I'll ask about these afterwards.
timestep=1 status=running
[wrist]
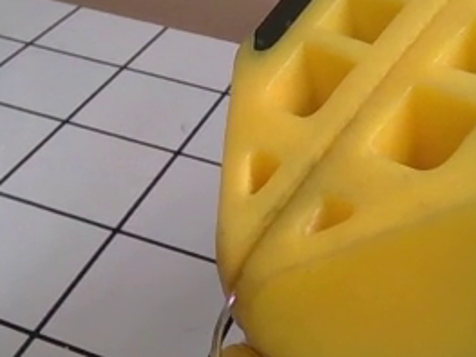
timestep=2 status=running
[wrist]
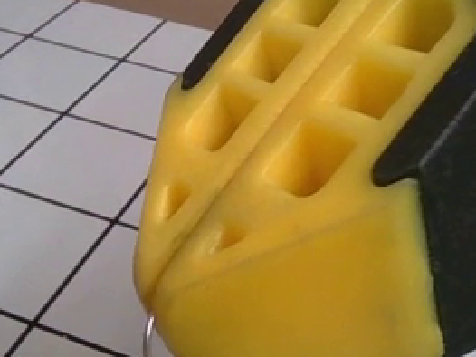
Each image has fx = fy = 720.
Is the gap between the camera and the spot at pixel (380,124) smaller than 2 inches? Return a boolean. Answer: False
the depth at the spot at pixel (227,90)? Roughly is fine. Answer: 4 inches
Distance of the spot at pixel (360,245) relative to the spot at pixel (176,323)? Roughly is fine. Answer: 1 inch
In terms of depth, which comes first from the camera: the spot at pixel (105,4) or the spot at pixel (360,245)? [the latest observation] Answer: The spot at pixel (360,245)
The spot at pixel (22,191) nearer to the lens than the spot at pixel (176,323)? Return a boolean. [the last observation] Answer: False
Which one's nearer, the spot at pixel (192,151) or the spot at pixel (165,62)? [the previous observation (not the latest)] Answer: The spot at pixel (192,151)
